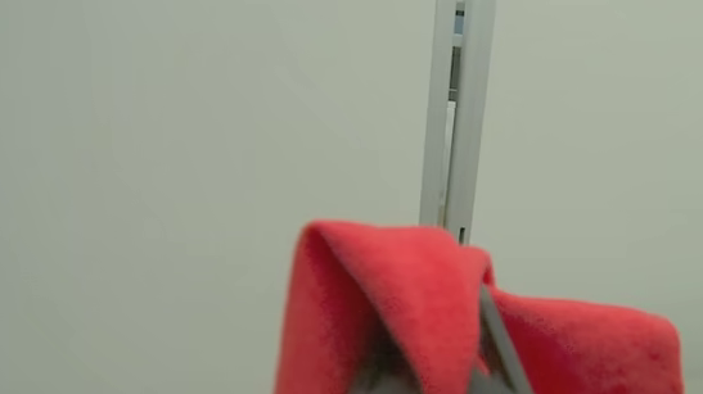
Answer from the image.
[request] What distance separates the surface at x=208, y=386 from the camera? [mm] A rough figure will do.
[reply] 758 mm
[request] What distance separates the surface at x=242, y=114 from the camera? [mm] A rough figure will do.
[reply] 731 mm
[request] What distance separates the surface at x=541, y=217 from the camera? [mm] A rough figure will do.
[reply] 911 mm
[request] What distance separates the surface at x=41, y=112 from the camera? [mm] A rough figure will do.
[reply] 656 mm
